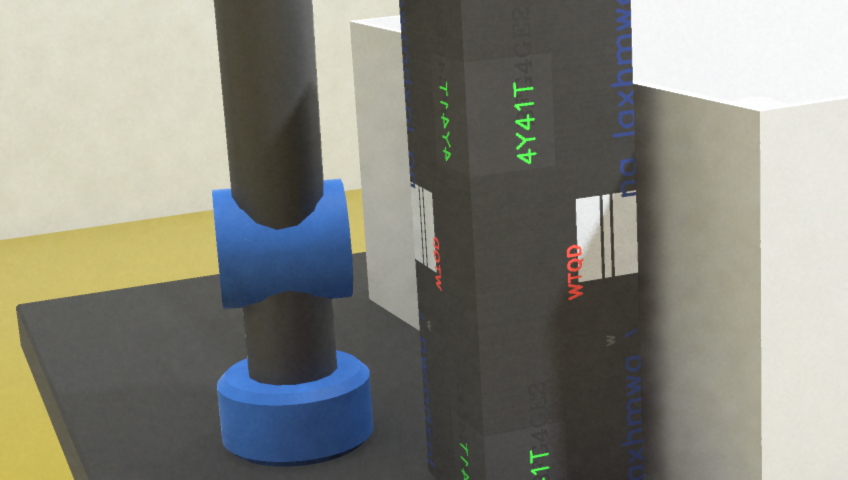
Quick one: the point at x=679, y=79 nearer the lens than the point at x=555, y=197? Reply YES or NO.
NO
Please verify whether the lens is less than 1300 millimeters from the point at x=633, y=242. Reply YES or NO.
YES
How far into the scene is the point at x=657, y=80, counting from the camera? Measure in millimeters.
999 millimeters
What's the camera depth reading for the point at x=440, y=63? Measure in millimeters.
599 millimeters
What depth would a depth sensor at the camera report for the point at x=504, y=410? Measure in millimeters.
613 millimeters
